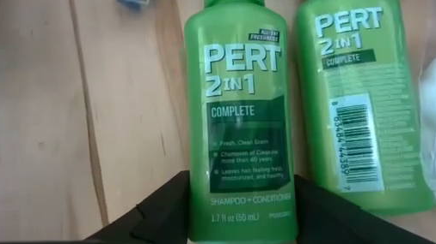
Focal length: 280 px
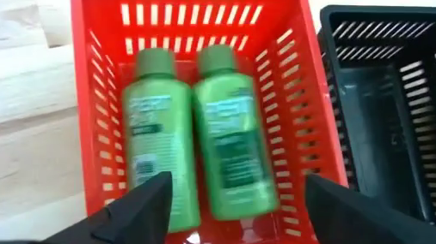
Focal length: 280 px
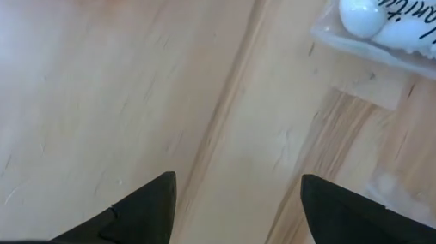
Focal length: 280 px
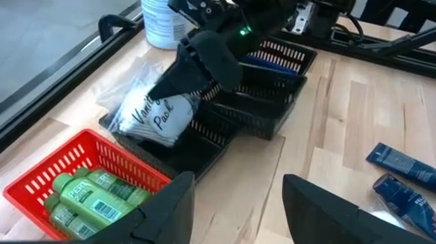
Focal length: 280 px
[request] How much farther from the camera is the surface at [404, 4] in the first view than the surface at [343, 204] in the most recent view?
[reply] 48 mm
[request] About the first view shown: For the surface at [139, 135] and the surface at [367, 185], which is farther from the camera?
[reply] The surface at [139, 135]
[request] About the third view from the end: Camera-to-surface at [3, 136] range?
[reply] 150 mm
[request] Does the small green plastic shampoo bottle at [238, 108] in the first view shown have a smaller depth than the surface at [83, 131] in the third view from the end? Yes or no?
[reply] Yes
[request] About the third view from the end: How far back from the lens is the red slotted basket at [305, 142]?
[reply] 148 mm
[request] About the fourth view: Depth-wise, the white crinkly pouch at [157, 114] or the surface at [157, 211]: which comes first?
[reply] The surface at [157, 211]
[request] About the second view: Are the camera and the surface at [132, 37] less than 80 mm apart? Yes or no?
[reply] No
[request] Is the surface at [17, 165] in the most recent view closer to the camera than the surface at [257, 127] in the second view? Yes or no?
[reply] No
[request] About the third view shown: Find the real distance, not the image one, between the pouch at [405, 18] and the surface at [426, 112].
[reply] 57 mm
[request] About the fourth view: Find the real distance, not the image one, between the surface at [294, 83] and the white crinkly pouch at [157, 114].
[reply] 218 mm
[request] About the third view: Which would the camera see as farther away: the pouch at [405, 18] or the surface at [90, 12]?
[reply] The surface at [90, 12]
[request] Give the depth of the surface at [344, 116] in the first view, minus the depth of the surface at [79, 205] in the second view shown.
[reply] -61 mm
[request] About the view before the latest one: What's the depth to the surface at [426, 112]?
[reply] 166 mm
